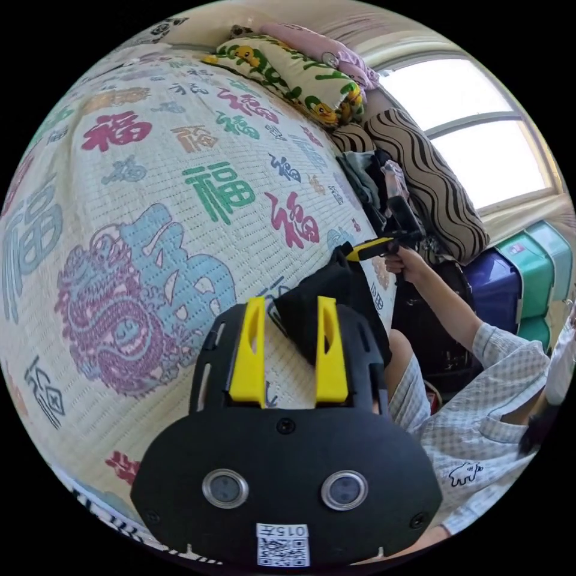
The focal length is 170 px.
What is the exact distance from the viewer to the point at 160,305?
0.134m

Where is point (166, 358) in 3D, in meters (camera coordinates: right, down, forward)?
(-0.117, 0.061, 0.128)

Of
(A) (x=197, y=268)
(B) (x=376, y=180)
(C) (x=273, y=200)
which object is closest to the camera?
(A) (x=197, y=268)

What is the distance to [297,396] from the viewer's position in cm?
21.6

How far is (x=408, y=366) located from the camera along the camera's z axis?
0.450 meters

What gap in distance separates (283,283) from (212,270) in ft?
0.330

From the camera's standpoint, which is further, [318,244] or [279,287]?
[318,244]

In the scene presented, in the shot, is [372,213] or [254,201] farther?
[372,213]

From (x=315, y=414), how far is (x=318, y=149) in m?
0.757

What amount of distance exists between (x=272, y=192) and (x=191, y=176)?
13.9 centimetres

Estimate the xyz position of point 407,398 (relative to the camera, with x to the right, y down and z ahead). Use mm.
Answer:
(371, 327, 395)

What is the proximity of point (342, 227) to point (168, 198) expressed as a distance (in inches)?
15.36

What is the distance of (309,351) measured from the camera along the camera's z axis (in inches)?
8.42

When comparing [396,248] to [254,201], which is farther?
[396,248]

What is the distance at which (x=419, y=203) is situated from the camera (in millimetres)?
733

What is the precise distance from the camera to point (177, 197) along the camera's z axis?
16.0 cm

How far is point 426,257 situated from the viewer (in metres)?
0.841

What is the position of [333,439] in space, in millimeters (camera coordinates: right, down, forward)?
(14, 47, 41)

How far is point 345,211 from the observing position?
46.1cm

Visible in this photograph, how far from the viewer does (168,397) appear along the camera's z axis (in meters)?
0.118

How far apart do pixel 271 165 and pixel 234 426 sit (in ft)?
1.253

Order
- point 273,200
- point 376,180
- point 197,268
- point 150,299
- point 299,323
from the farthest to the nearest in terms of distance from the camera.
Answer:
point 376,180 → point 273,200 → point 299,323 → point 197,268 → point 150,299

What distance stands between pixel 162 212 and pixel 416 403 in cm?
73.7
